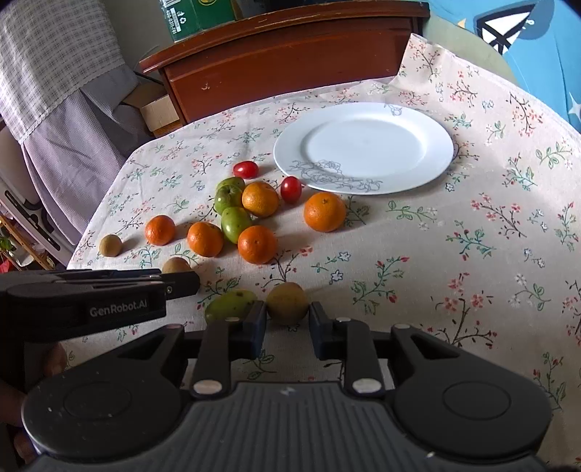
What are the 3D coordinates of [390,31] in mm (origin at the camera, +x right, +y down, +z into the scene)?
(173, -356, 321)

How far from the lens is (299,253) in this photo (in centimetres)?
21.2

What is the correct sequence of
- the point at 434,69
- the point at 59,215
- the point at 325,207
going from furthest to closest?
the point at 59,215 > the point at 434,69 > the point at 325,207

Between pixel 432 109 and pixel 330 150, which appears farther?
pixel 432 109

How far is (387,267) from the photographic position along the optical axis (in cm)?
18.6

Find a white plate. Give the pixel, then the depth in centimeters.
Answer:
[363, 145], 28.8 centimeters

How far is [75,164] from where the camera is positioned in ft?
1.623

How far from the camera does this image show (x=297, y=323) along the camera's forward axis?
0.166 meters

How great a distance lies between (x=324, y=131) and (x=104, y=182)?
22.10 inches

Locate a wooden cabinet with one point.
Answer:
(291, 62)

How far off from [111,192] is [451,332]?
1.600 feet

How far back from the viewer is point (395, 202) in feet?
0.741

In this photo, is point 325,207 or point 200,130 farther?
point 200,130

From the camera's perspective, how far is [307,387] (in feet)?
0.188

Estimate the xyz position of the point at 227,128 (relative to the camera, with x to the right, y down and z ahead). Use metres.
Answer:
(-0.098, -0.192, 0.412)

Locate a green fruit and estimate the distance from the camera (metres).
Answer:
(231, 304), 0.152 metres

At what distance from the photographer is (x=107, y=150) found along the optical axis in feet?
1.664

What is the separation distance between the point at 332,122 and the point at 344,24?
19.2cm

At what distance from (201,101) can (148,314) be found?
43.0 cm

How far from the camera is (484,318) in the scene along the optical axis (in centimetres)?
13.7
